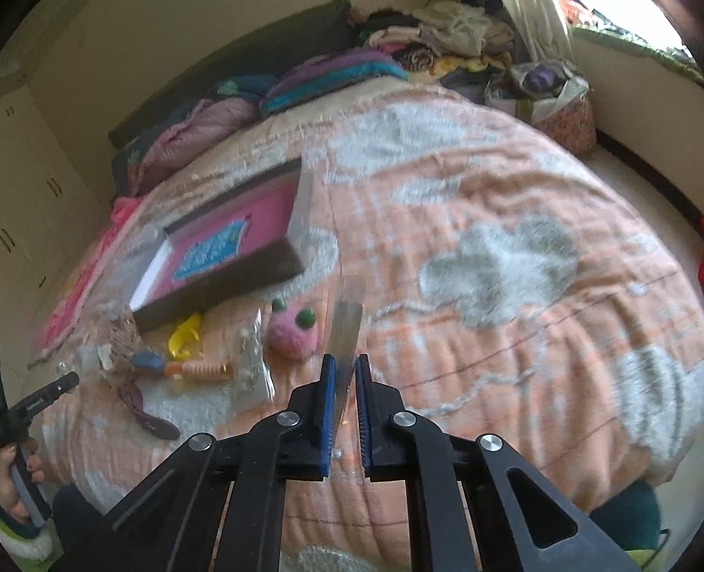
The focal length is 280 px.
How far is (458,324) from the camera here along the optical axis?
0.585 ft

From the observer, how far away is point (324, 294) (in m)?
0.229

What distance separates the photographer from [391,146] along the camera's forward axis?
39.2 cm

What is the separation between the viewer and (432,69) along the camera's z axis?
113.4 centimetres

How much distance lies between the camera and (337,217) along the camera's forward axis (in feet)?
0.978

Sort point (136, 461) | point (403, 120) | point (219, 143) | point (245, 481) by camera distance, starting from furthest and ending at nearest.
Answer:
1. point (219, 143)
2. point (403, 120)
3. point (136, 461)
4. point (245, 481)

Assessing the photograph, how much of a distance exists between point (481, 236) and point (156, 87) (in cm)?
264.2

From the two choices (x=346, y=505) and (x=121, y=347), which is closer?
(x=346, y=505)

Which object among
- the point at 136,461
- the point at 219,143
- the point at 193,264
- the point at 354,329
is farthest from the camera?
the point at 219,143

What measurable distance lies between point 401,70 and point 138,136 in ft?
4.673

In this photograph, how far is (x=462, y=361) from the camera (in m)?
0.160

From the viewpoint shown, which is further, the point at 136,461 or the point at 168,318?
the point at 168,318

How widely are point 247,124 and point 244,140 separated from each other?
1.231 ft

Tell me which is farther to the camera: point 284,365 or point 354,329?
point 284,365

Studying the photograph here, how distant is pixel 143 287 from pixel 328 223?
1.053ft

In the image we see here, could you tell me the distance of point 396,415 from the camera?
7.9cm

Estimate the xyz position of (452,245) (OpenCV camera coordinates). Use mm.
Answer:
(82, -34, 220)

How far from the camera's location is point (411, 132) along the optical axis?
0.408 metres

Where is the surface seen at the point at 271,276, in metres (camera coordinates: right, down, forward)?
(-0.075, -0.009, 0.256)

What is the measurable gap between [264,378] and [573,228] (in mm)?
279

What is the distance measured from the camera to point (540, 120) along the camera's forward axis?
2.903 feet

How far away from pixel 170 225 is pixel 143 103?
86.00 inches

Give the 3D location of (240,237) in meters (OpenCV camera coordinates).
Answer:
(-0.144, -0.063, 0.343)
